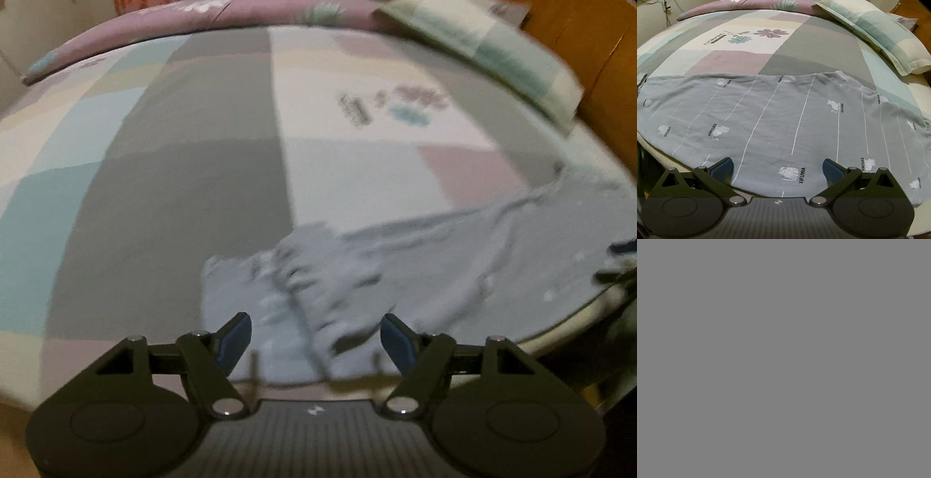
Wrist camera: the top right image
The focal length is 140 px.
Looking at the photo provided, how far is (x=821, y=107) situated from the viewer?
0.200 m

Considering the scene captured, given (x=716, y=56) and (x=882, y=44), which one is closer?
(x=716, y=56)

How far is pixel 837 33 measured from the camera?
48.3 cm

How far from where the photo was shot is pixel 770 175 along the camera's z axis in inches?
5.41

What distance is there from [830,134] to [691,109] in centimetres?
20.7

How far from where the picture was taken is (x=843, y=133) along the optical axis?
0.581 feet

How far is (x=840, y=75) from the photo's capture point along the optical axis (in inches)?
9.35

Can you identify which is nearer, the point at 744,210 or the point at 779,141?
the point at 744,210

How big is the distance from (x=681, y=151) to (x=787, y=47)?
1.077 ft

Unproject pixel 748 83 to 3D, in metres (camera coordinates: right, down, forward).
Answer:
(-0.057, -0.060, 0.219)

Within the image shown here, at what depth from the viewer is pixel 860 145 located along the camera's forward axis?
168 mm

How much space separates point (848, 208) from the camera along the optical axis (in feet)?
0.144

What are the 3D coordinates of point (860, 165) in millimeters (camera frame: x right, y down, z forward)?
(97, 57, 150)

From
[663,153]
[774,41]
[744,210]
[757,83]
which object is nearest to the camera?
[744,210]

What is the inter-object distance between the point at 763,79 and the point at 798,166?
151 millimetres

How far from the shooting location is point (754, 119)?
17.9 cm

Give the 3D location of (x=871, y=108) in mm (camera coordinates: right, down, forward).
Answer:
(154, -22, 211)

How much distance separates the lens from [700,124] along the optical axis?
16.7 centimetres

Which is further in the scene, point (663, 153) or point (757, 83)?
point (757, 83)

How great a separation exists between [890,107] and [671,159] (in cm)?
36.7

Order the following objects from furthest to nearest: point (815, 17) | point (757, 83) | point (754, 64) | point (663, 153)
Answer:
point (815, 17) > point (754, 64) > point (757, 83) > point (663, 153)

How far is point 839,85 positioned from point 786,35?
281 millimetres

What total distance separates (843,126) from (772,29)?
1.403ft
